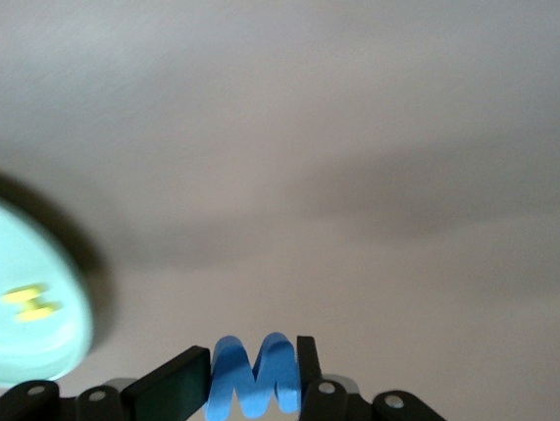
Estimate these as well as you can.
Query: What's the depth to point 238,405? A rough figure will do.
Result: 35 centimeters
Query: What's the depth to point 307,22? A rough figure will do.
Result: 21 centimeters
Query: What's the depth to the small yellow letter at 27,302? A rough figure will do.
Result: 30 centimeters
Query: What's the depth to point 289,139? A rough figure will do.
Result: 23 centimeters
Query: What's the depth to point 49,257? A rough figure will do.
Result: 25 centimeters
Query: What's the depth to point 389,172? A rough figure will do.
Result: 24 centimeters
